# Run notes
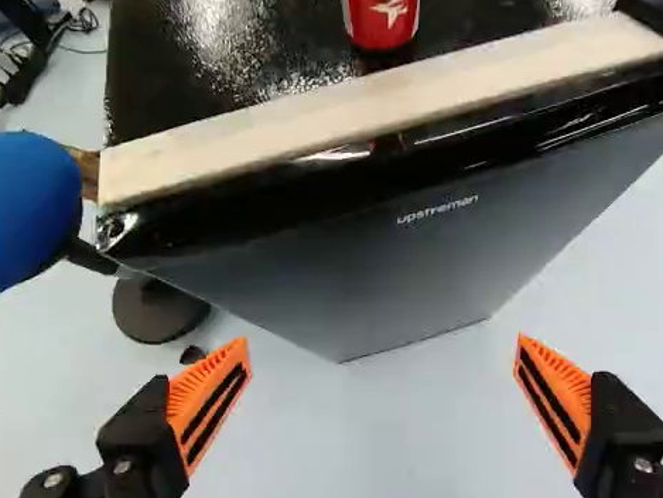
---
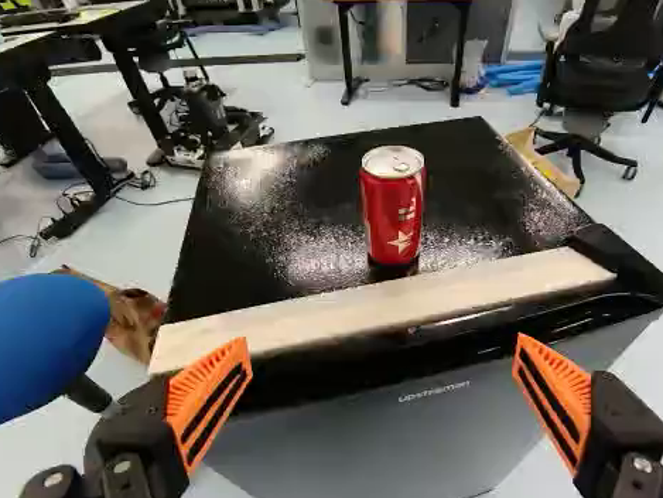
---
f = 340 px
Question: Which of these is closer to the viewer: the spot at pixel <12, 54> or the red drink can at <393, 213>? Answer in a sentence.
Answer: Pretty sure it's the red drink can at <393, 213>.

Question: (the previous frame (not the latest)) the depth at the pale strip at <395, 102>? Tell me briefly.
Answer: Looks like 24.6 cm.

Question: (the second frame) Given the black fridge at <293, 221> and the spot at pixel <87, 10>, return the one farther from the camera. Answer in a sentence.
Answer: The spot at pixel <87, 10> is the farther one.

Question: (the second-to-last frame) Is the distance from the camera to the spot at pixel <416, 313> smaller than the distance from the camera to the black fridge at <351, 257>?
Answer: No

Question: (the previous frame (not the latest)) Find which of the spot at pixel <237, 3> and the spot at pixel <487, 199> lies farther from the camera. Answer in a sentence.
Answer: I'd go with the spot at pixel <237, 3>.

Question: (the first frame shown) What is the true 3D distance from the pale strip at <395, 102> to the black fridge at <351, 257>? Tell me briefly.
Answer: Approximately 14.4 cm.

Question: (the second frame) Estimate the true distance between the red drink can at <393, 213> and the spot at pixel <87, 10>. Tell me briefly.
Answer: 240.4 cm

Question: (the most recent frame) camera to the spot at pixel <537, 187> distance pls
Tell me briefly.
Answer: Roughly 41.3 cm.

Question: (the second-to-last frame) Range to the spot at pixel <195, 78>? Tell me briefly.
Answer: Around 29.3 cm.

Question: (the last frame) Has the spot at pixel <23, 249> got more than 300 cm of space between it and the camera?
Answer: No

